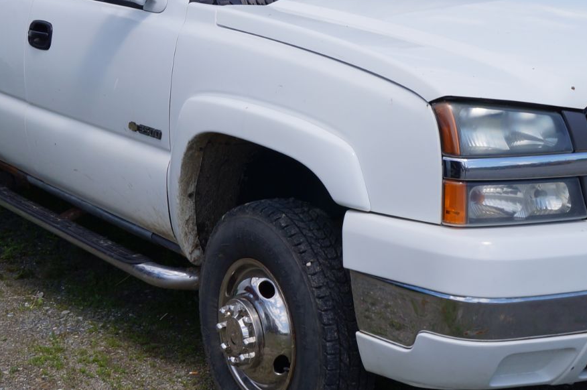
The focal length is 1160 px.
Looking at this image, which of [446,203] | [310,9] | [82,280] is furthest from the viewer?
[82,280]

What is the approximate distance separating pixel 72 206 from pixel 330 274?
2.69 m

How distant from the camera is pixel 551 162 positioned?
312 cm

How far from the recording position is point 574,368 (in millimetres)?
3252

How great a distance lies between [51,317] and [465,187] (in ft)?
9.18

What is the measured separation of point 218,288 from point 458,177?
122 centimetres

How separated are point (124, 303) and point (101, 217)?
78 cm

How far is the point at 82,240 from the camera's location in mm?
4810

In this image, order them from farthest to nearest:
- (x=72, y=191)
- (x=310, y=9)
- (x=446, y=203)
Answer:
(x=72, y=191) → (x=310, y=9) → (x=446, y=203)

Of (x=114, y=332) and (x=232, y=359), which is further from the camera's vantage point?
(x=114, y=332)

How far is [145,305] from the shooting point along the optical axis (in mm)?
5503

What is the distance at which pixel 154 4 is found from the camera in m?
4.24

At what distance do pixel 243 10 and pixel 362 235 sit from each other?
1.05 metres

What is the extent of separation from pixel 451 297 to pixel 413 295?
0.12m

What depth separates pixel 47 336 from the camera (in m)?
5.09

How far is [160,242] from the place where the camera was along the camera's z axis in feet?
14.7

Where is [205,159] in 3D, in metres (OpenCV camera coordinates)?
(-0.32, -0.13, 4.14)

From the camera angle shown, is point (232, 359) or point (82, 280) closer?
point (232, 359)

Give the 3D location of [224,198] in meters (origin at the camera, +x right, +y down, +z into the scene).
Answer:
(-0.25, 0.01, 4.25)

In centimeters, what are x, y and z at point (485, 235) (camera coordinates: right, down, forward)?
(52, 11, 310)

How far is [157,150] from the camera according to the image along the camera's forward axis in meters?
4.24

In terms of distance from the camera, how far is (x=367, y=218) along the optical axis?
3.26 metres
